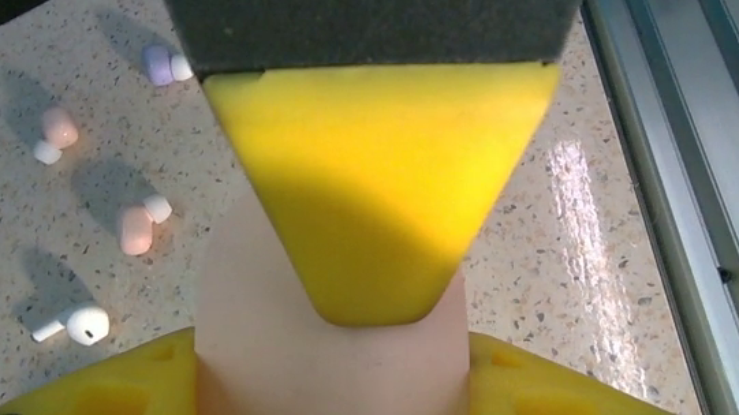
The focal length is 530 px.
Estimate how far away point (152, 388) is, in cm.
6.9
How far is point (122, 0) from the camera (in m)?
0.283
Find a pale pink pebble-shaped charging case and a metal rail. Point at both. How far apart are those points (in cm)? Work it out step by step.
Pale pink pebble-shaped charging case: at (260, 377), depth ≈ 7.4 cm
Metal rail: at (698, 159), depth ≈ 20.0 cm
Gap across the image ≈ 15.4 cm
Depth gap = 20.0 − 7.4 = 12.6 cm
Distance = √(gap across the image² + depth gap²) = √(15.4² + 12.6²) = 19.9 cm
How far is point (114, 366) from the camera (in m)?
0.074
